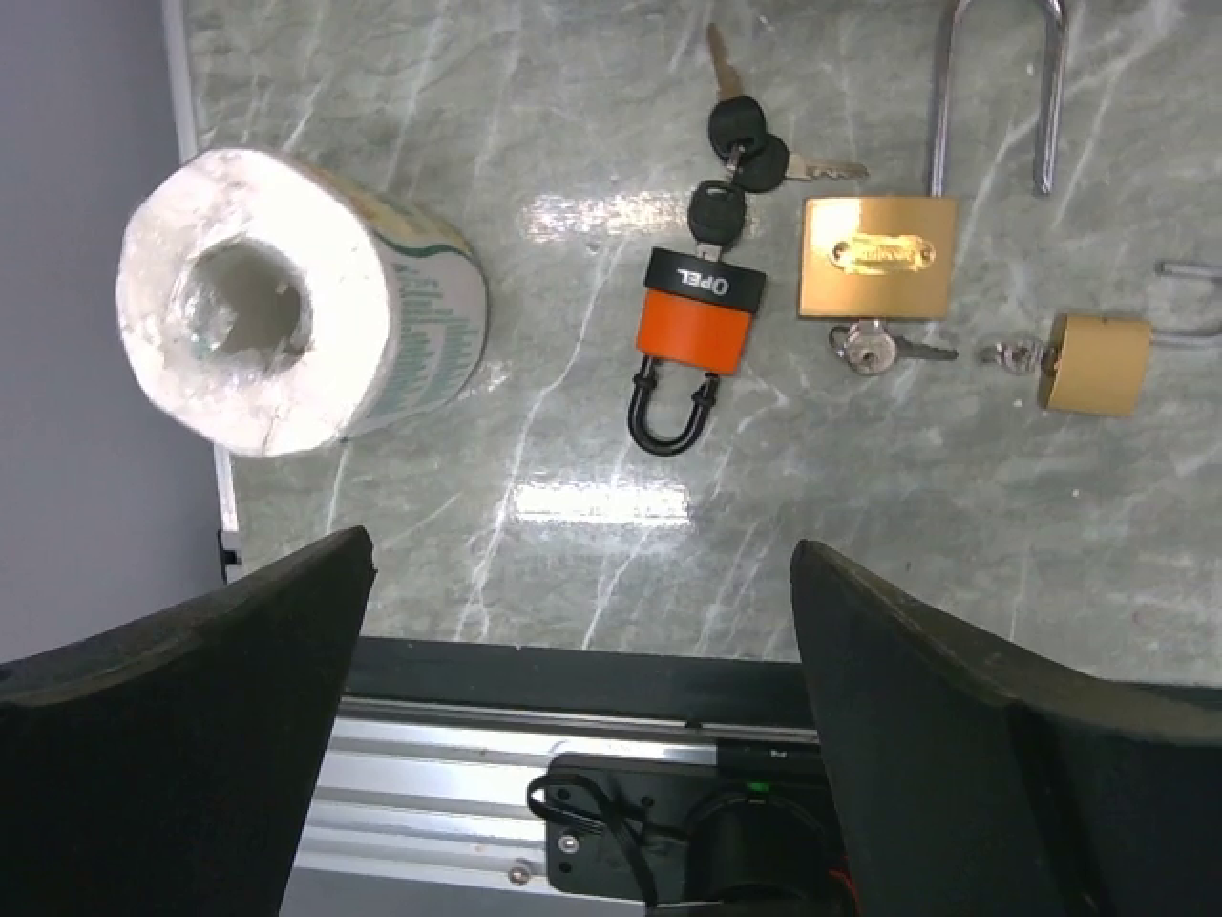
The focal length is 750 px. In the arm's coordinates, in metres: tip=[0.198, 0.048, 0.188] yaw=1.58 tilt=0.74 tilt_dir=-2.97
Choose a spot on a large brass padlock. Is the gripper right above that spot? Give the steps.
Large brass padlock: pixel (875, 256)
Spot straight below the gripper: (659, 443)
Gap right in the picture ≈ 0.084 m
Gap up in the picture ≈ 0.076 m
Picture right, in the arm's axes = (cos(yaw), sin(yaw)) = (cos(1.58), sin(1.58)) = (-0.009, 1.000)
Picture up, in the arm's axes = (-sin(yaw), cos(yaw)) = (-1.000, -0.009)
Move = gap right * picture right + gap up * picture up = 0.084 * (-0.009, 1.000) + 0.076 * (-1.000, -0.009) = (-0.077, 0.083) m
Goal = tip + move = (0.198, 0.048) + (-0.077, 0.083) = (0.121, 0.131) m
Distance to move = sqrt((-0.077)^2 + 0.083^2) = 0.113 m
Lined up (within 0.02 m)? 0.113 >= 0.02, so no
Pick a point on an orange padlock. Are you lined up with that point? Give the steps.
Orange padlock: pixel (699, 316)
Spot straight below the gripper: (659, 443)
Gap right in the picture ≈ 0.017 m
Gap up in the picture ≈ 0.053 m
Picture right, in the arm's axes = (cos(yaw), sin(yaw)) = (cos(1.58), sin(1.58)) = (-0.009, 1.000)
Picture up, in the arm's axes = (-sin(yaw), cos(yaw)) = (-1.000, -0.009)
Move = gap right * picture right + gap up * picture up = 0.017 * (-0.009, 1.000) + 0.053 * (-1.000, -0.009) = (-0.053, 0.017) m
Goal = tip + move = (0.198, 0.048) + (-0.053, 0.017) = (0.145, 0.065) m
Distance to move = sqrt((-0.053)^2 + 0.017^2) = 0.056 m
Lined up (within 0.02 m)? 0.056 >= 0.02, so no
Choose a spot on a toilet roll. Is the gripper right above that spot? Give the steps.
Toilet roll: pixel (287, 297)
Spot straight below the gripper: (659, 443)
Gap right in the picture ≈ -0.116 m
Gap up in the picture ≈ 0.056 m
Picture right, in the arm's axes = (cos(yaw), sin(yaw)) = (cos(1.58), sin(1.58)) = (-0.009, 1.000)
Picture up, in the arm's axes = (-sin(yaw), cos(yaw)) = (-1.000, -0.009)
Move = gap right * picture right + gap up * picture up = -0.116 * (-0.009, 1.000) + 0.056 * (-1.000, -0.009) = (-0.055, -0.117) m
Goal = tip + move = (0.198, 0.048) + (-0.055, -0.117) = (0.143, -0.069) m
Distance to move = sqrt((-0.055)^2 + (-0.117)^2) = 0.129 m
Lined up (within 0.02 m)? 0.129 >= 0.02, so no
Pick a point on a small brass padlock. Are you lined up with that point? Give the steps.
Small brass padlock: pixel (1095, 363)
Spot straight below the gripper: (659, 443)
Gap right in the picture ≈ 0.167 m
Gap up in the picture ≈ 0.036 m
Picture right, in the arm's axes = (cos(yaw), sin(yaw)) = (cos(1.58), sin(1.58)) = (-0.009, 1.000)
Picture up, in the arm's axes = (-sin(yaw), cos(yaw)) = (-1.000, -0.009)
Move = gap right * picture right + gap up * picture up = 0.167 * (-0.009, 1.000) + 0.036 * (-1.000, -0.009) = (-0.038, 0.167) m
Goal = tip + move = (0.198, 0.048) + (-0.038, 0.167) = (0.160, 0.215) m
Distance to move = sqrt((-0.038)^2 + 0.167^2) = 0.171 m
Lined up (within 0.02 m)? 0.171 >= 0.02, so no
